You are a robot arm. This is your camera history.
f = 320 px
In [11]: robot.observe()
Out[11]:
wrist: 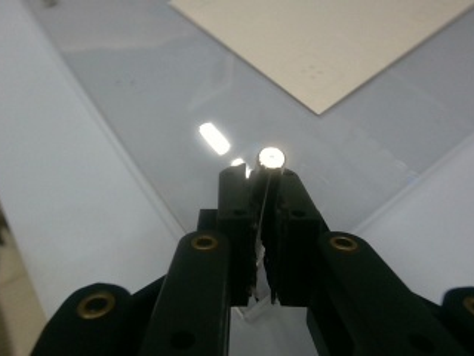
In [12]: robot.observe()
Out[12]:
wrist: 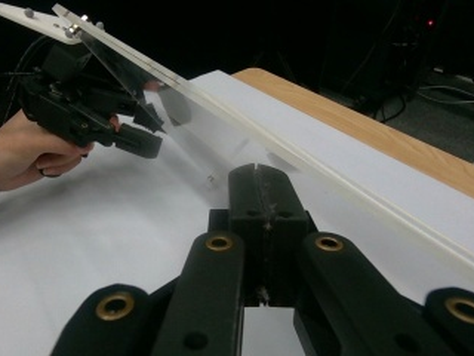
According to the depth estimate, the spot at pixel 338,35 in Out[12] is 146.2 centimeters from the camera.
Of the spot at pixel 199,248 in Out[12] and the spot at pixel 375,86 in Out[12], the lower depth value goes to the spot at pixel 199,248 in Out[12].
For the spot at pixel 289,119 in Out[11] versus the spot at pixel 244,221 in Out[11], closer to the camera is the spot at pixel 244,221 in Out[11].
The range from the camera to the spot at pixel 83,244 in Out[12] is 32.9 centimeters.
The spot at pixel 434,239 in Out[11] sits 13.9 centimeters from the camera.
